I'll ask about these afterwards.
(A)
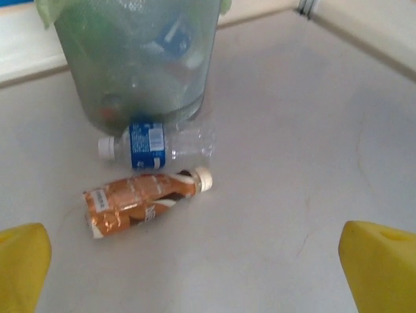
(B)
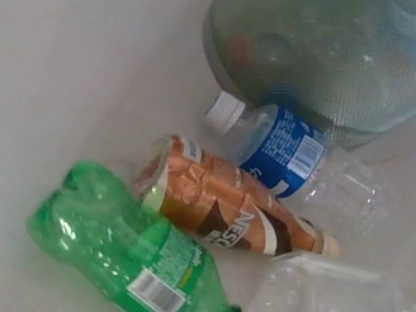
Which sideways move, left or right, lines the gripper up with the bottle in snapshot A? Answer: left
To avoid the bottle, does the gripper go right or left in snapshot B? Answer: right
